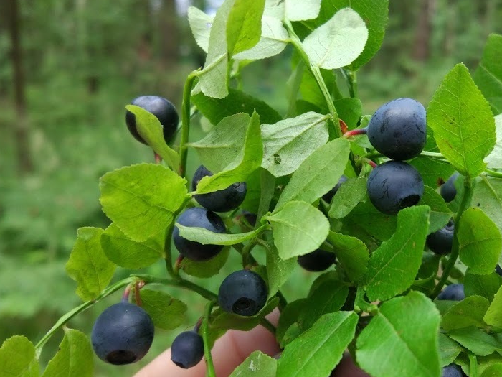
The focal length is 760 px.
The scene depth at the blueberry @ <122, 334> is 125 mm.
The camera sees the surface at <129, 347> at a depth of 125 mm.
Relative to the camera, the surface at <145, 192> sits at a depth of 108 mm.
The blueberry @ <122, 334> and the surface at <73, 341> are 8 mm apart.
The camera sees the surface at <73, 341> at a depth of 124 mm.
In this image, the depth of the surface at <395, 373> is roughly 95 mm.
